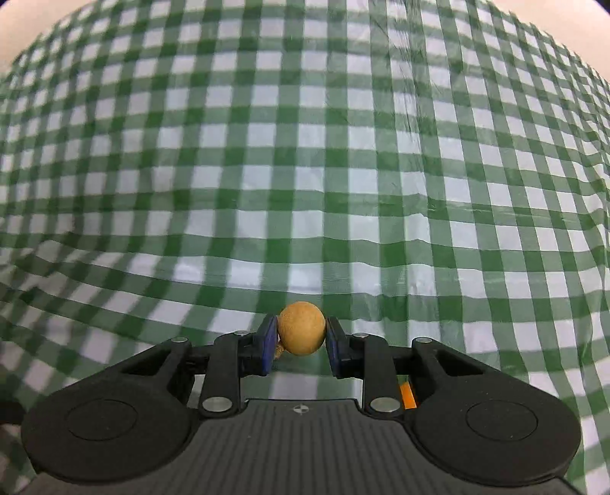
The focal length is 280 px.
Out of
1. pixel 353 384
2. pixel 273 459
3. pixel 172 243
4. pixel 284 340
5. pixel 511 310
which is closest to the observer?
pixel 273 459

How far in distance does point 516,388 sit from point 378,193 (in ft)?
0.905

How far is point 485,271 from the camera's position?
256mm

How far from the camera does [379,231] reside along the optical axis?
0.293 metres

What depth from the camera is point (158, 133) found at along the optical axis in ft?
1.054

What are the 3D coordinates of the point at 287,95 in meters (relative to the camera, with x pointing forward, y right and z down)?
(0.325, -0.019, -0.204)

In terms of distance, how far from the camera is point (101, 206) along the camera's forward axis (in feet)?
1.056

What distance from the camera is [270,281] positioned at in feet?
0.909

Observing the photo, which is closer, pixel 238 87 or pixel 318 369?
pixel 318 369

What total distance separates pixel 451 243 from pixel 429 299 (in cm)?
7.1

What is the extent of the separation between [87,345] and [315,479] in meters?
0.267

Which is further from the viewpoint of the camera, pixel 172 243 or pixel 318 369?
pixel 172 243

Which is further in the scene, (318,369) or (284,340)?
(318,369)

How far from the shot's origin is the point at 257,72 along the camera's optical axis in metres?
0.322

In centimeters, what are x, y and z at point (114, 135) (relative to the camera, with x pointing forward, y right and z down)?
(31.7, -26.9, -17.1)

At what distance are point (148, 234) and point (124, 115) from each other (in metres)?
0.188

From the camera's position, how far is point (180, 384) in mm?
72

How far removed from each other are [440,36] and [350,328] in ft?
1.431

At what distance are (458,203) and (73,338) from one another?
438 millimetres

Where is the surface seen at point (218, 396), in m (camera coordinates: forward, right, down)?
(0.060, -0.020, 0.034)

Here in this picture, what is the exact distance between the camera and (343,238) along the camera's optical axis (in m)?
0.290

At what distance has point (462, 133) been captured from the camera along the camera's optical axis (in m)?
0.305

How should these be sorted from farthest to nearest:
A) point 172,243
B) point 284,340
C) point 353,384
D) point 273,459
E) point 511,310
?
point 172,243 > point 511,310 > point 353,384 > point 284,340 > point 273,459
